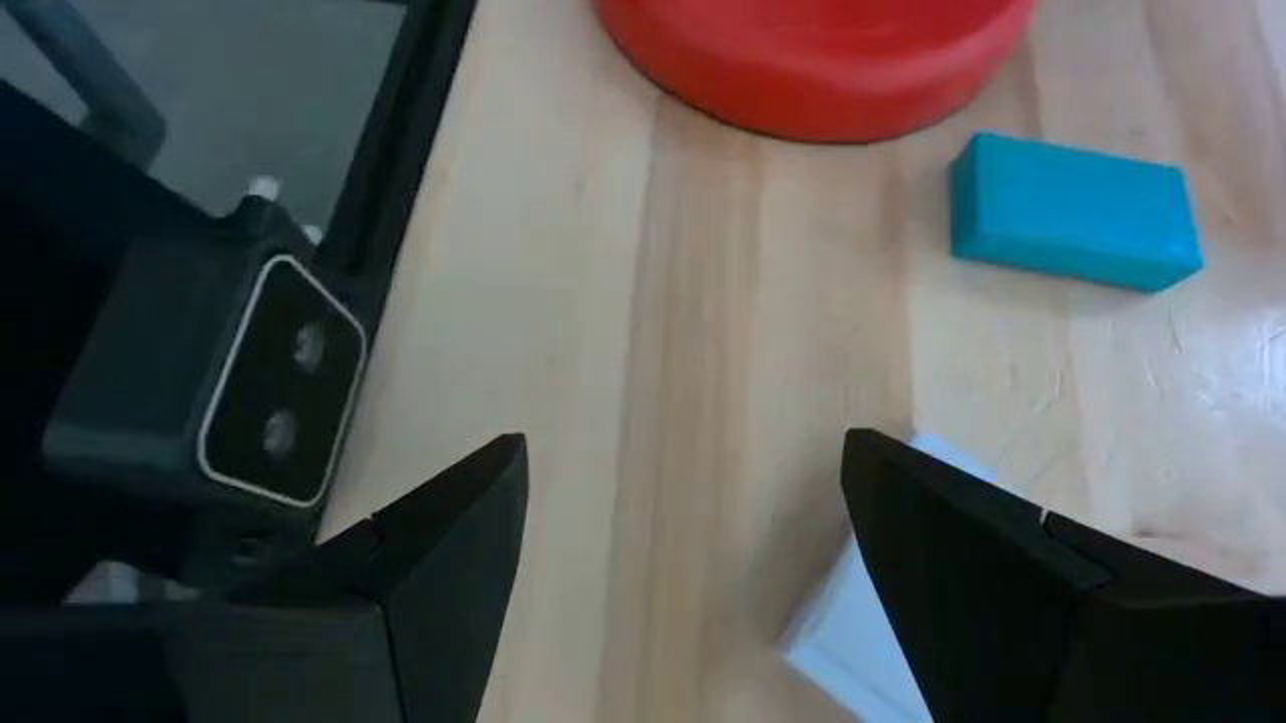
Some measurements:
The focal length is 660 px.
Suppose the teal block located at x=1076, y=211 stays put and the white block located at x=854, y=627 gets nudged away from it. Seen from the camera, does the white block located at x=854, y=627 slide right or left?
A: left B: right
A
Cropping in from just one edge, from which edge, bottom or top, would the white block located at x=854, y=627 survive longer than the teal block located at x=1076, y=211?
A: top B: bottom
A
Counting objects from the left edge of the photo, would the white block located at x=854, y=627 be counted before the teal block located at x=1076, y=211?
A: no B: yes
B
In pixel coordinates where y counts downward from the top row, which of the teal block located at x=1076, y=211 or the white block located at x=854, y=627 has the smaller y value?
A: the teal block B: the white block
A
